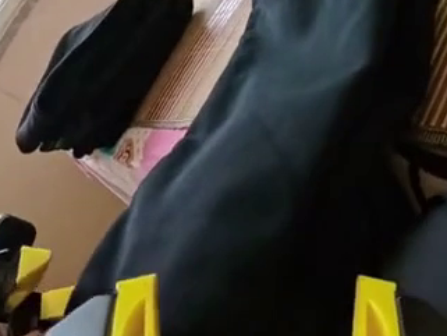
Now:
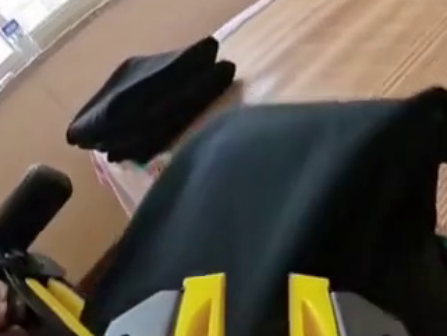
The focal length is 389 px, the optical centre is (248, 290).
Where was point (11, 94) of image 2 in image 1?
out of view
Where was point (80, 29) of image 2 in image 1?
[22, 21]
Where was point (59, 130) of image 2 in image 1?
hidden
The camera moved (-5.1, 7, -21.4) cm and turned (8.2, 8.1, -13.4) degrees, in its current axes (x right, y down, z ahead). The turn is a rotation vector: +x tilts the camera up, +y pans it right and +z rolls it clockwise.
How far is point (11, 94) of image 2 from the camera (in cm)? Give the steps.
Same point in image 1: out of view, so can't triangulate
Depth ~ 132.8 cm
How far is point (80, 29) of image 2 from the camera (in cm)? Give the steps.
Same point in image 1: (22, 21)
Lens distortion: too large to triangulate
Depth ~ 137.2 cm
